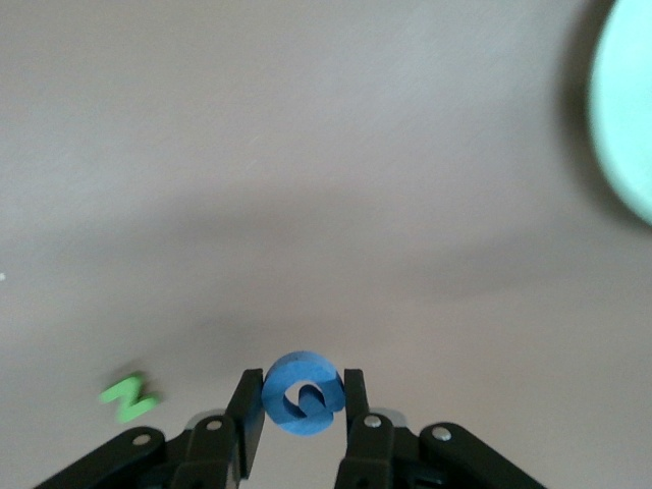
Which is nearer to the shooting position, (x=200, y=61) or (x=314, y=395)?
(x=314, y=395)

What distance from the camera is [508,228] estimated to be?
0.266 m

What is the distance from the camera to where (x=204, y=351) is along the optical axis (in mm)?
284

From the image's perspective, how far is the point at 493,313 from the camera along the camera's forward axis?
281mm

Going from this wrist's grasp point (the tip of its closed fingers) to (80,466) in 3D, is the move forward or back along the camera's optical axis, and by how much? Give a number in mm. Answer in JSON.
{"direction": "back", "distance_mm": 66}

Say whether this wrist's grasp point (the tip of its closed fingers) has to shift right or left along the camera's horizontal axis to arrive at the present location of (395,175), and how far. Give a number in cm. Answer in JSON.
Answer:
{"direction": "right", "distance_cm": 5.4}

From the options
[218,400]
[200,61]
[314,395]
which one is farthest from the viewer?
[218,400]

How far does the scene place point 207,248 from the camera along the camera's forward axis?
26.5 centimetres

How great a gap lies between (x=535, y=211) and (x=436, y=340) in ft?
0.368

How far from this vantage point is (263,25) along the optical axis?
233 millimetres

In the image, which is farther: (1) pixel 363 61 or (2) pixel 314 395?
(1) pixel 363 61

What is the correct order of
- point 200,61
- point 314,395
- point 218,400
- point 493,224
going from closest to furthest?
point 314,395, point 200,61, point 493,224, point 218,400

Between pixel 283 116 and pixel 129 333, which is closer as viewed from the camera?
pixel 283 116

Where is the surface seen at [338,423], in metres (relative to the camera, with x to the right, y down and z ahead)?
(0.008, 0.136, 0.301)

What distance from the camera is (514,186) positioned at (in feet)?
0.849

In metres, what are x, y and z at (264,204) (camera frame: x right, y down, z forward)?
(-0.042, -0.027, 0.259)

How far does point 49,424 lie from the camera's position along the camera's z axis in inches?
11.70

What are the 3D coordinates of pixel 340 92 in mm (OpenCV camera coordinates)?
(8, -95, 243)

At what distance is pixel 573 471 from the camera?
1.036ft

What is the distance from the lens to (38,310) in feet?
0.899

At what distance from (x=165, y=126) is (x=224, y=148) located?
39mm

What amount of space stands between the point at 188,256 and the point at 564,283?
0.860 feet

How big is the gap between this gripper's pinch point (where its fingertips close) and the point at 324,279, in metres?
0.115

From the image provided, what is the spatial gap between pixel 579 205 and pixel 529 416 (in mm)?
165

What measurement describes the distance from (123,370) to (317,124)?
22.3 centimetres

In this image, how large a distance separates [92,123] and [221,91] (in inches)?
3.32

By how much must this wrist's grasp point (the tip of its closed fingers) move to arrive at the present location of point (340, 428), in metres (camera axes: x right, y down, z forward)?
(0.020, 0.081, 0.138)
